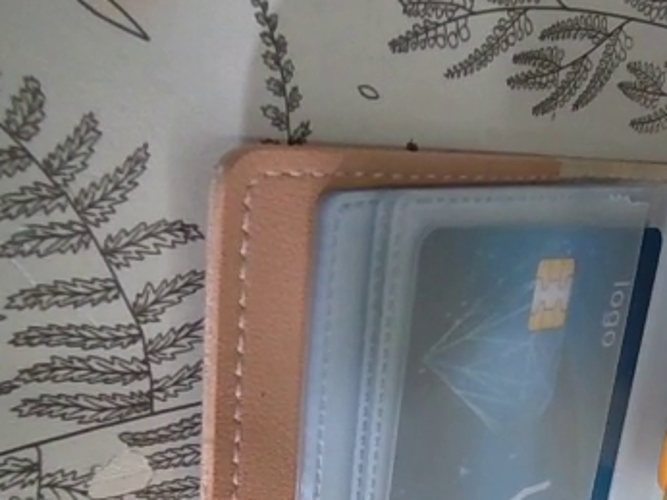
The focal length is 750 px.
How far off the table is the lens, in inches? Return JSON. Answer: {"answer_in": 3.3}
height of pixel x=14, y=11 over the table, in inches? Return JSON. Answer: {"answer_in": 0.0}
